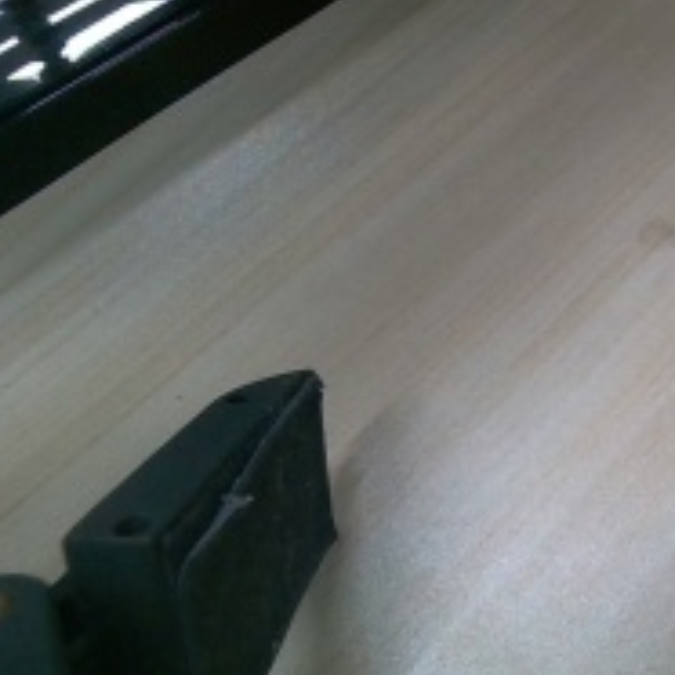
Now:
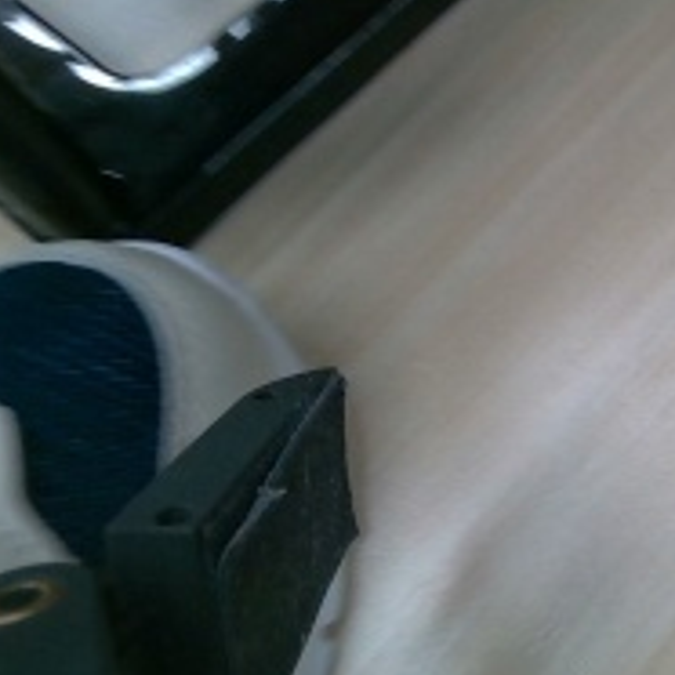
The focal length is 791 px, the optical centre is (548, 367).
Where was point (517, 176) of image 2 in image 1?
[254, 290]
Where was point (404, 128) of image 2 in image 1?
[106, 223]
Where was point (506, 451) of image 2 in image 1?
out of view
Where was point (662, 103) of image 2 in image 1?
[478, 189]
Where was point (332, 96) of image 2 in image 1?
[2, 178]
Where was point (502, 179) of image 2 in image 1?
[232, 295]
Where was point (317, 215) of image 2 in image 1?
out of view
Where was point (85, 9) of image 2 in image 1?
out of view
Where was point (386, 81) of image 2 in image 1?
[96, 160]
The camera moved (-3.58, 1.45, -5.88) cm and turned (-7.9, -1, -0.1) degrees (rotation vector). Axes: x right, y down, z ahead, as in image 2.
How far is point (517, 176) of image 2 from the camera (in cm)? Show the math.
In image 1: (254, 290)
Lens distortion: small
Corrected for the turn = (254, 290) rotated by (7.9, 1, 0.1) degrees = (263, 178)
Parallax in x = 263 - 517 = -254 px
Pixels from centre = 263 - 548 = -285 px
Depth = (focal length * move right - pixels from centre * move ahead) / parallax = (791 * (-3.58) - (-285) * (-5.88)) / (-254) = (-2831.78 - 1675.8) / (-254) = -4507.58 / (-254) = 17.7 cm
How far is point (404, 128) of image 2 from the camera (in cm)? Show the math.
In image 1: (106, 223)
Lens distortion: small
Corrected for the turn = (106, 223) rotated by (7.9, 1, 0.1) degrees = (109, 108)
Parallax in x = 109 - 404 = -295 px
Pixels from centre = 109 - 548 = -439 px
Depth = (focal length * move right - pixels from centre * move ahead) / parallax = (791 * (-3.58) - (-439) * (-5.88)) / (-295) = (-2831.78 - 2581.32) / (-295) = -5413.1 / (-295) = 18.3 cm
